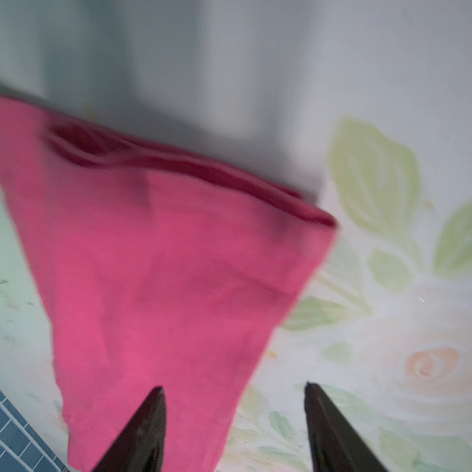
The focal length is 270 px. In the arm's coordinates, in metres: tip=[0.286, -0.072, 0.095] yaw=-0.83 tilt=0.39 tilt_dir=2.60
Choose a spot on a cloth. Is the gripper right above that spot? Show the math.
Cloth: at (159, 266)
Where the gripper would land: (273, 272)
Gap right in the image ≈ -0.069 m
Gap up in the image ≈ -0.007 m, after correcting for the viewing angle (in raw pixels, the point is above the landing spot)
Image right, in the arm's axes = (cos(yaw), sin(yaw)) = (cos(-0.83), sin(-0.83)) = (0.675, -0.738)
Image up, in the arm's axes = (-sin(yaw), cos(yaw)) = (0.738, 0.675)
Move = gap right × image right + gap up × image up = -0.069 × (0.675, -0.738) + (-0.007) × (0.738, 0.675) = (-0.052, 0.046) m
Goal = tip + move = (0.286, -0.072) + (-0.052, 0.046) = (0.234, -0.026) m
Distance to move = √((-0.052)² + 0.046²) = 0.069 m
Lined up (within 0.02 m)? 0.069 ≥ 0.02, so no
